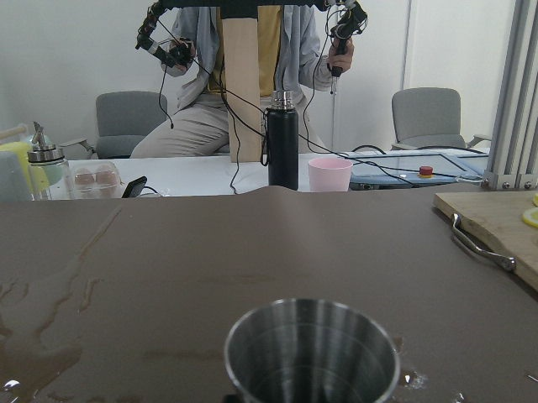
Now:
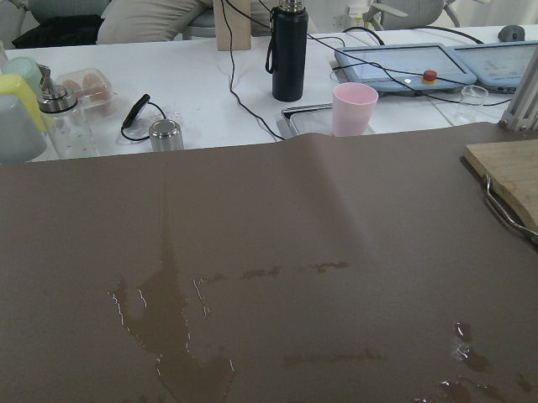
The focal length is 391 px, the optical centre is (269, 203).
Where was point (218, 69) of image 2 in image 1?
[225, 173]
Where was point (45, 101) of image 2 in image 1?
[34, 151]
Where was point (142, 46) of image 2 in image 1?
[165, 159]
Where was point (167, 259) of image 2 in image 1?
[74, 265]
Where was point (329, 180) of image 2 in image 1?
[279, 218]
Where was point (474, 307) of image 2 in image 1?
[413, 322]
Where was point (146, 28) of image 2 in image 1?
[175, 148]
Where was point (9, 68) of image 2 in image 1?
[23, 139]
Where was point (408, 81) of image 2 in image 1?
[403, 175]
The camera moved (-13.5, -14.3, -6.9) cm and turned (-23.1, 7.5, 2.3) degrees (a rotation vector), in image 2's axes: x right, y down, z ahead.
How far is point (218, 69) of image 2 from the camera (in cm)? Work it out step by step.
Match in image 1: (225, 173)
Lens distortion: small
Corrected for the turn = (225, 173) rotated by (23.1, -7.5, -2.3) degrees = (158, -1)
Shift in y = -1 - 69 = -70 px
Pixels from centre = -1 - 203 = -204 px
Depth = (focal length * move down - pixels from centre * move ahead) / shift = (391 * (-14.3) - (-204) * (-6.9)) / (-70) = (-5591.3 - 1407.6) / (-70) = -6998.9 / (-70) = 100.0 cm
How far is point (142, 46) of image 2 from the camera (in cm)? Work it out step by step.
Match in image 1: (165, 159)
Lens distortion: small
Corrected for the turn = (165, 159) rotated by (23.1, -7.5, -2.3) degrees = (82, -19)
Shift in y = -19 - 46 = -65 px
Pixels from centre = -19 - 203 = -222 px
Depth = (focal length * move down - pixels from centre * move ahead) / shift = (391 * (-14.3) - (-222) * (-6.9)) / (-65) = (-5591.3 - 1531.8) / (-65) = -7123.1 / (-65) = 109.6 cm
